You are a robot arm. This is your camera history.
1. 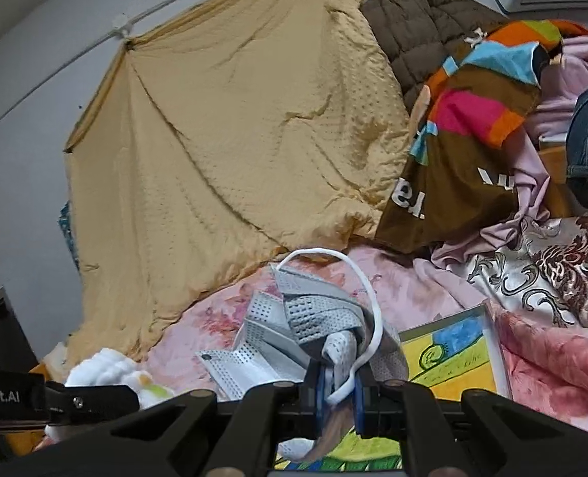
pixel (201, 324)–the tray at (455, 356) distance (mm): 601
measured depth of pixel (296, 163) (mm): 1108
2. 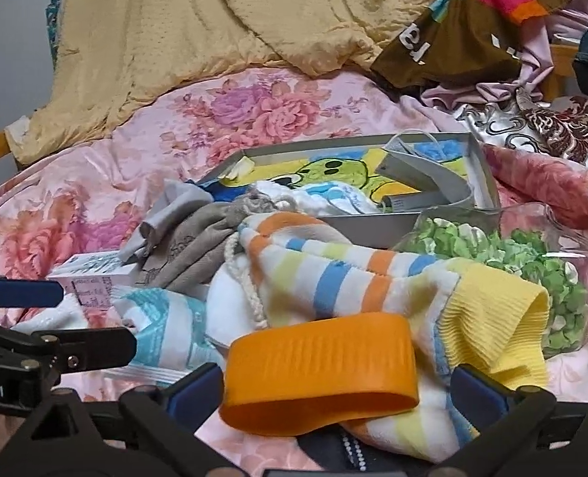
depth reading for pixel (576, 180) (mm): 276
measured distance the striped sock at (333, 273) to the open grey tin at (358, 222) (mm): 140
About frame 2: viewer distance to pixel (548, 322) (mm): 187
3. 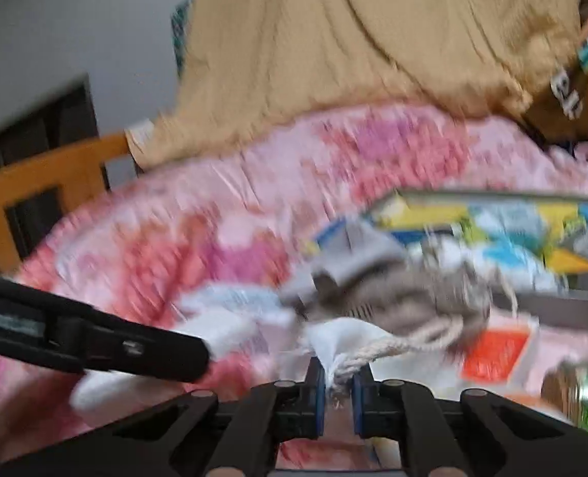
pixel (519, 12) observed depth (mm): 698
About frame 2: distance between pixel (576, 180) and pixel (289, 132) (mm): 546
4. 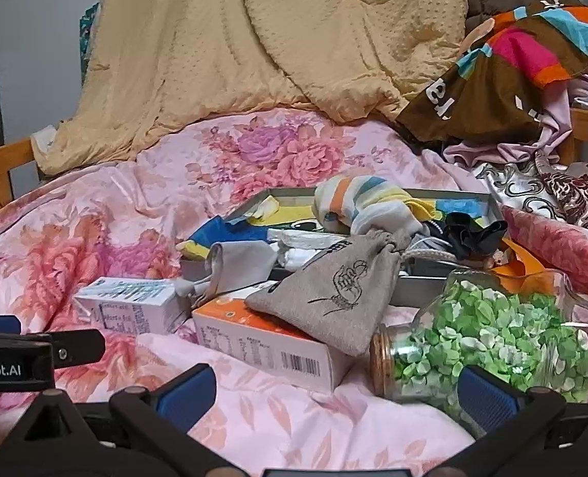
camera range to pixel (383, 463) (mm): 188
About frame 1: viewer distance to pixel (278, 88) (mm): 1190
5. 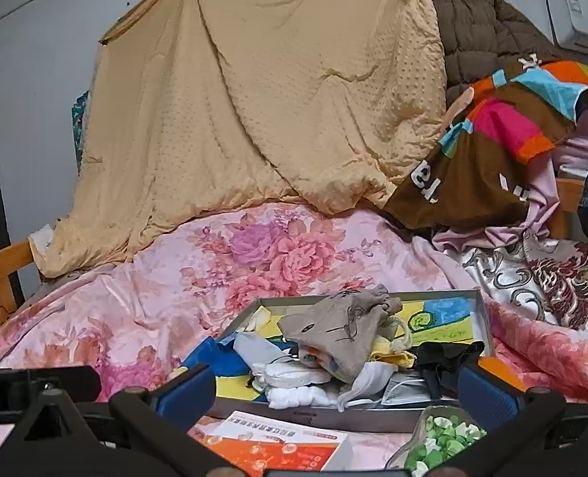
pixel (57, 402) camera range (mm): 72
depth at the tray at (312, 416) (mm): 338
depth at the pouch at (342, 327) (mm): 344
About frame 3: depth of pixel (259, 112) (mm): 919
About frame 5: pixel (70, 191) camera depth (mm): 1387
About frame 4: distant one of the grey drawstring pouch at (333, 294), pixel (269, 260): pixel (269, 260)
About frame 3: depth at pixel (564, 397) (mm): 148
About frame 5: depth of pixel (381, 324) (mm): 384
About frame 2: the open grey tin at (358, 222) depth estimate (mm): 319
